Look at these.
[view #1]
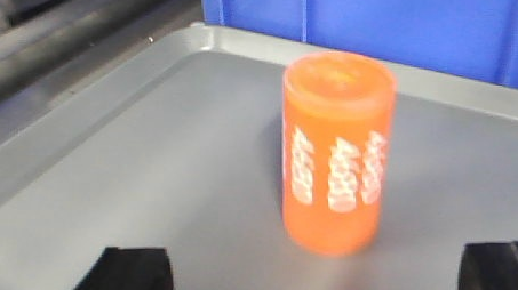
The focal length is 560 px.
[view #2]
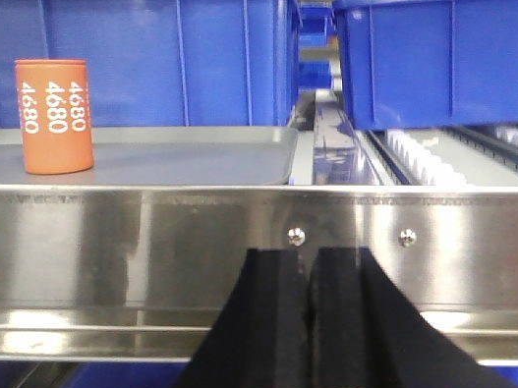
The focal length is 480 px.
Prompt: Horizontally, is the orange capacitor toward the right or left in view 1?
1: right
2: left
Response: 1

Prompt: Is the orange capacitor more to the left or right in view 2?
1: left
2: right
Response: 1

